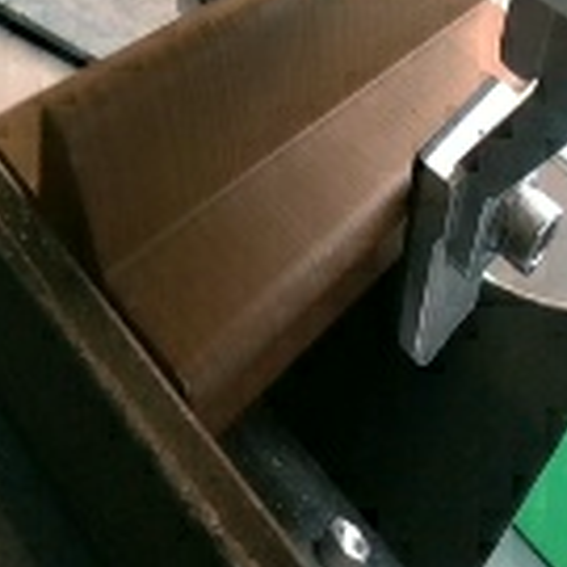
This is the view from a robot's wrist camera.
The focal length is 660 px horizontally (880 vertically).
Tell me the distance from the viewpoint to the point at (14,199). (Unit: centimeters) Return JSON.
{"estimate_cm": 8.6}
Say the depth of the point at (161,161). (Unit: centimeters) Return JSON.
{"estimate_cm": 8.8}
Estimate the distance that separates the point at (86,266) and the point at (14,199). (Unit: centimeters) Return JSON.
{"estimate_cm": 1.1}
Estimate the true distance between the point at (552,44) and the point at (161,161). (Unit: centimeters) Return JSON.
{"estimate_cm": 5.3}
